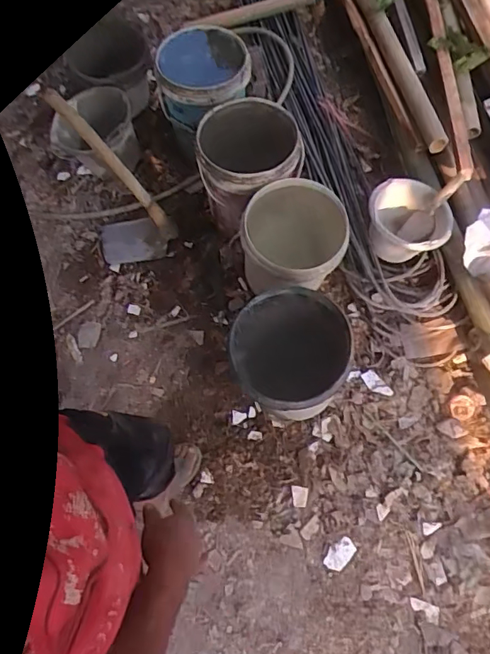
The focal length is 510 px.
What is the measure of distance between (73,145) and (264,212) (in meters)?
0.755

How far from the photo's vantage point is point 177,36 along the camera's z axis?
6.226 feet

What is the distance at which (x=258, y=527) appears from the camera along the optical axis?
143.5 centimetres

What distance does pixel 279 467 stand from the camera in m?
1.483

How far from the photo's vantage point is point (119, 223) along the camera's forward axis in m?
1.841

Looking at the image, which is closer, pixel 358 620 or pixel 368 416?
pixel 358 620

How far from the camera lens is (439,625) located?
1.291 metres

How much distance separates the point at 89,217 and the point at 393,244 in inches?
43.37

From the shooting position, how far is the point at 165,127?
216.2cm

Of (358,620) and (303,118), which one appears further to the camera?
(303,118)

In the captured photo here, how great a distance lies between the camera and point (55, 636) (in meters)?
0.377

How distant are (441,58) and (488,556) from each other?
1615 millimetres

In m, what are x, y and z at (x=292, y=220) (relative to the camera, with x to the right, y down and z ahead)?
(0.158, -0.353, 1.683)

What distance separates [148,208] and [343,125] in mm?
807

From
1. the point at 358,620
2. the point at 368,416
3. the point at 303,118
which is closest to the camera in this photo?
the point at 358,620

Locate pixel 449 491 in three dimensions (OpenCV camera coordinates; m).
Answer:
(0.567, 0.455, 1.403)

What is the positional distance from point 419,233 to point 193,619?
131.7 centimetres

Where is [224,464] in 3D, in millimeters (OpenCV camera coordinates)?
(-61, 406, 1499)

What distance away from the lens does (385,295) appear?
1.611 metres

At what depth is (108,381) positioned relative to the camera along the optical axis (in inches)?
64.32

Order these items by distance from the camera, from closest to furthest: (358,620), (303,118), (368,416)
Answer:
(358,620) < (368,416) < (303,118)

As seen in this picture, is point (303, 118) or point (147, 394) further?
point (303, 118)

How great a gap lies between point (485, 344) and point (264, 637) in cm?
102.9
